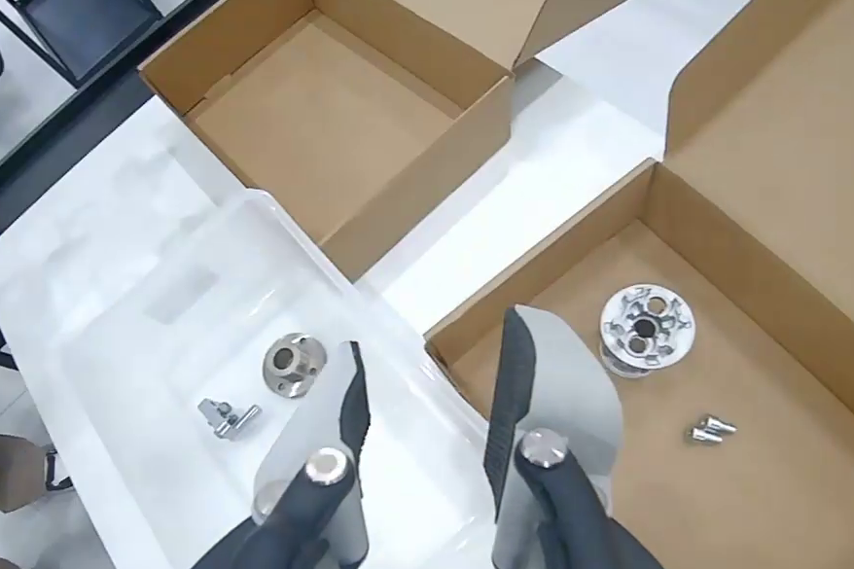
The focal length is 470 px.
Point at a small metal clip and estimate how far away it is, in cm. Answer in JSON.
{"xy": [226, 418], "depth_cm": 38.1}
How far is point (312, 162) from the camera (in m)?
0.465
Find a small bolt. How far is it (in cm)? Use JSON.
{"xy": [713, 426], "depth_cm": 31.9}
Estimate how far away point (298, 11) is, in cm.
52.4
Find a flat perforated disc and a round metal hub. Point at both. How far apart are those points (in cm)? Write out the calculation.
Flat perforated disc: at (648, 324), depth ≈ 30.2 cm
Round metal hub: at (288, 365), depth ≈ 40.2 cm
Gap across the image ≈ 27.1 cm
Depth gap = 40.2 − 30.2 = 10.0 cm
Distance = √(gap across the image² + depth gap²) = √(27.1² + 10.0²) = 28.9 cm
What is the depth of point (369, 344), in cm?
39.6
